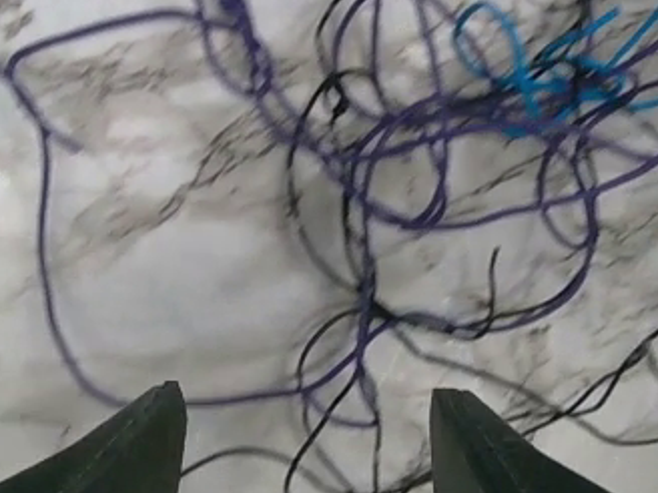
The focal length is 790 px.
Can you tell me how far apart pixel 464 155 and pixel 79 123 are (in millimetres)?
105

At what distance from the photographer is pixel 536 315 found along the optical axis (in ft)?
0.775

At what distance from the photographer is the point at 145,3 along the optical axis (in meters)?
0.204

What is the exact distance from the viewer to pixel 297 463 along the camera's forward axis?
22.0cm

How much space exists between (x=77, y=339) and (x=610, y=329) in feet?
0.522

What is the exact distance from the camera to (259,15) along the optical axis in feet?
0.695

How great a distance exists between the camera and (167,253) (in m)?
0.209

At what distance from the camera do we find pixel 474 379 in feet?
0.763

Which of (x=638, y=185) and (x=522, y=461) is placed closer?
(x=522, y=461)

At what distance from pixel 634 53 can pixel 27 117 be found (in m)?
0.175

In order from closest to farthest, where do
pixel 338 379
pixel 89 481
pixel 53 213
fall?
1. pixel 89 481
2. pixel 53 213
3. pixel 338 379

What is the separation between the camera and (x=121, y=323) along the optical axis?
206mm

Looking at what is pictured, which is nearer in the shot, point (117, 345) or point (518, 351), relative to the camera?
point (117, 345)

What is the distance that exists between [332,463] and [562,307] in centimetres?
8.5

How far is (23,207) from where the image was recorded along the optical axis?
0.654ft

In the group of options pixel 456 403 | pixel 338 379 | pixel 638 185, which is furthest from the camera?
pixel 638 185

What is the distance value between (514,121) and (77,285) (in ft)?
0.429

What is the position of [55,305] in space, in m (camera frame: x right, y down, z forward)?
(-0.070, 0.015, 0.202)

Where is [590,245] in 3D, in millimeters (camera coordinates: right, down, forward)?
(80, 0, 240)

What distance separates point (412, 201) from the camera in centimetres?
22.5

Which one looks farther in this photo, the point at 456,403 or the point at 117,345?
the point at 117,345

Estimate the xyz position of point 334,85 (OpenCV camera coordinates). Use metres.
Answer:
(0.001, -0.043, 0.218)

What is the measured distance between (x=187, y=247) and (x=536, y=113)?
0.356 feet
